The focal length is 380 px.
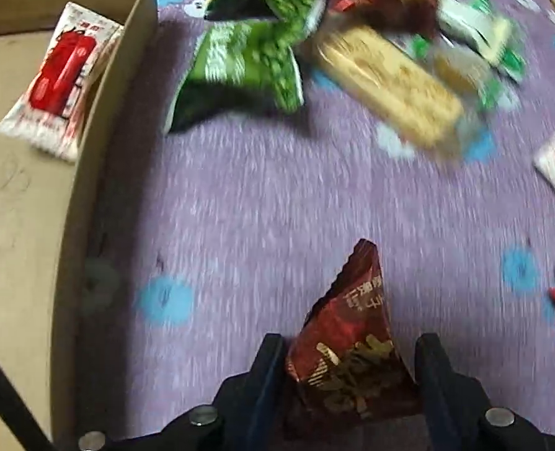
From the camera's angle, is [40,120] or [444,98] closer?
[40,120]

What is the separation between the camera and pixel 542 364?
0.133 m

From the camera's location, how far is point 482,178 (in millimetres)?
156

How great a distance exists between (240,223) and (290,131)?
0.043m

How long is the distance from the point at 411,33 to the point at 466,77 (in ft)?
0.124

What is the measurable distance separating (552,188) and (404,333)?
11.5 cm

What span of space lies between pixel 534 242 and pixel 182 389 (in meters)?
0.165

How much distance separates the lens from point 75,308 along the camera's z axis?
0.116 meters

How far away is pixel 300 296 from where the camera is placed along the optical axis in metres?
0.134

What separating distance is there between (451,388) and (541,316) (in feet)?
0.320

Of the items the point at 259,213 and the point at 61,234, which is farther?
the point at 259,213

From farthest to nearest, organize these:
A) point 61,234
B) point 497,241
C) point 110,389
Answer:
1. point 497,241
2. point 110,389
3. point 61,234

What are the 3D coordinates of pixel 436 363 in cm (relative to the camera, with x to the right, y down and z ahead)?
(4.2, 3.8, 9.2)

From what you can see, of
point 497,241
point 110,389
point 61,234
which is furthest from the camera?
point 497,241

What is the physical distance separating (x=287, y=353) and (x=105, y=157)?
9.8cm

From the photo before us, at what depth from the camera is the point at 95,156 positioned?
0.121m

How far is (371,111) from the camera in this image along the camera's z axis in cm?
15.8

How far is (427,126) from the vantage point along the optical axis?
0.150 meters

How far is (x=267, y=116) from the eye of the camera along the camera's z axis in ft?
0.502

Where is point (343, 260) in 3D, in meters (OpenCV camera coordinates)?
(0.024, 0.013, 0.140)

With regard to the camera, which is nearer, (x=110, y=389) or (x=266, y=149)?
(x=110, y=389)

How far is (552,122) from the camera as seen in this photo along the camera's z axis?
17.1 cm

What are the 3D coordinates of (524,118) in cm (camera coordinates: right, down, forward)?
(13.1, -6.1, 16.9)
